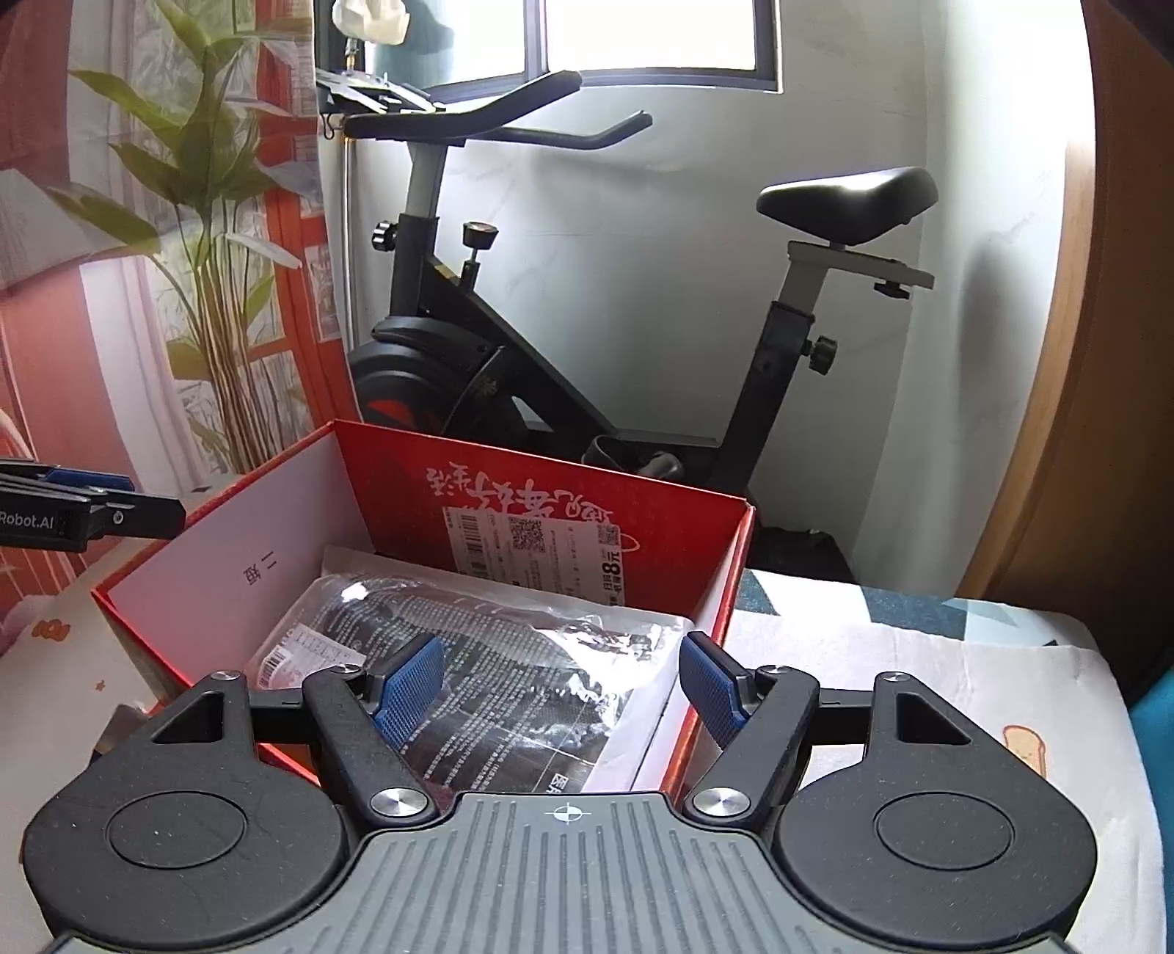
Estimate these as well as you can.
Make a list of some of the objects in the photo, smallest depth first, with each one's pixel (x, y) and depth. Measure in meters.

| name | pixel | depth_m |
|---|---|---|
| clear plastic package | [541, 691] | 0.251 |
| red cardboard box | [202, 601] | 0.287 |
| black exercise bike | [443, 361] | 0.859 |

